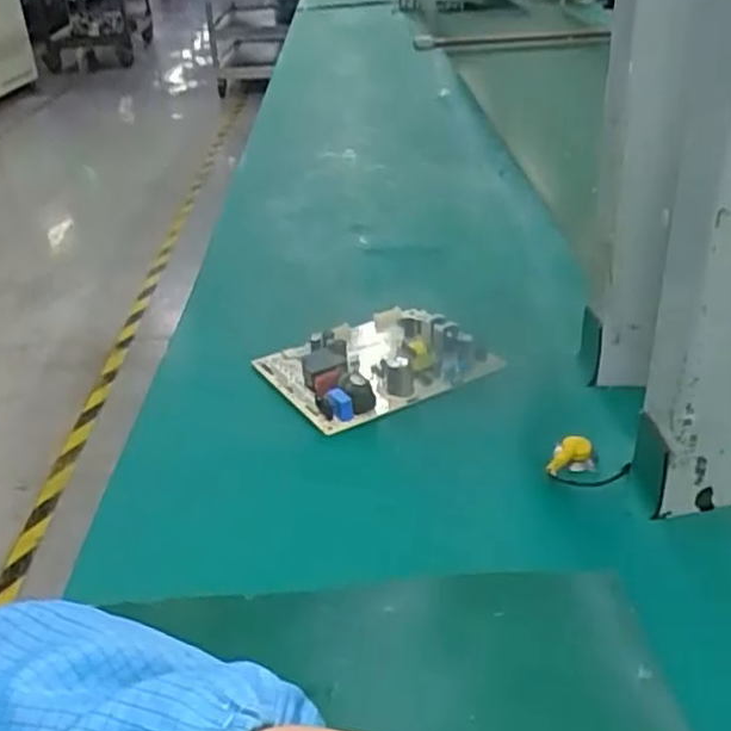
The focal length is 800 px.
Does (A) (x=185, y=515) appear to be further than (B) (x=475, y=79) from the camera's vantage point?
No

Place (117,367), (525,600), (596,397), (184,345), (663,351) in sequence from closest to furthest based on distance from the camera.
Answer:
(525,600) → (663,351) → (596,397) → (184,345) → (117,367)

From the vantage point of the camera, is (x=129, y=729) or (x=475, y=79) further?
(x=475, y=79)

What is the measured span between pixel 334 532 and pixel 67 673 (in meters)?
0.246

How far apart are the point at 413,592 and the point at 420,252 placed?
0.448m

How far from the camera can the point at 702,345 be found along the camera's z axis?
353 mm

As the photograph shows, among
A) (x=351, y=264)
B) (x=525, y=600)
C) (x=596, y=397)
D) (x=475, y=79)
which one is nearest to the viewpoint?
(x=525, y=600)

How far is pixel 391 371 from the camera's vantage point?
1.757ft

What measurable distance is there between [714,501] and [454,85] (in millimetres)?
1006

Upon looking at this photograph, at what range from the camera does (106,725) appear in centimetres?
24.7

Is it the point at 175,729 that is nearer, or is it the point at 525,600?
the point at 175,729

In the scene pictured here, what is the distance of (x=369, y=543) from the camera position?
1.653 ft

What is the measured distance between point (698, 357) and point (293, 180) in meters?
0.676

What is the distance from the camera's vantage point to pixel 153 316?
2.798 metres

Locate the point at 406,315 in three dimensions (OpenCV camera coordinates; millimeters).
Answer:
(31, -39, 618)

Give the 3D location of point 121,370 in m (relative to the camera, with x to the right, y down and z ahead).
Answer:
(-0.637, 0.013, 2.093)

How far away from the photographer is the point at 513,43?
1661 millimetres

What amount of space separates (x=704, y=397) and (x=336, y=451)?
0.728 feet

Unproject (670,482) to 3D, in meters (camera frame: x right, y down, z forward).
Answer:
(0.151, 0.058, 0.394)

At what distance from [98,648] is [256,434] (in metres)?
0.243

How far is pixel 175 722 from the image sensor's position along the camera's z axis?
9.49 inches

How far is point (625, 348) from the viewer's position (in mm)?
504

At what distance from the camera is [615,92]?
30.90 inches
